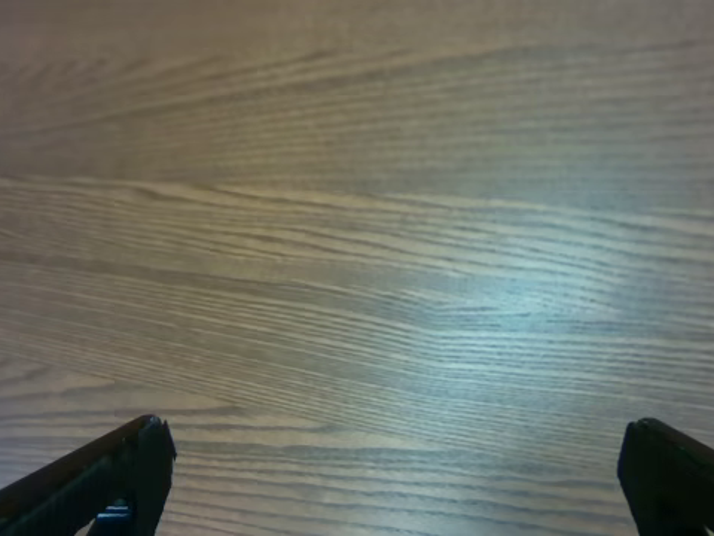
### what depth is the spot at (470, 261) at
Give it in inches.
Somewhere near 12.4 inches.

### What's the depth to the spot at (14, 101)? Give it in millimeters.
Approximately 502 millimeters.

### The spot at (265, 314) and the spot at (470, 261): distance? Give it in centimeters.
I'd say 15.2 centimeters.

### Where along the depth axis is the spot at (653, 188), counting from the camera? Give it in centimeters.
Maybe 28.7 centimeters.

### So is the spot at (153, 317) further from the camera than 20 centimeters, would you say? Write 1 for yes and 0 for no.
1

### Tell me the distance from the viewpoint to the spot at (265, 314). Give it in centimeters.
35.6 centimeters from the camera.

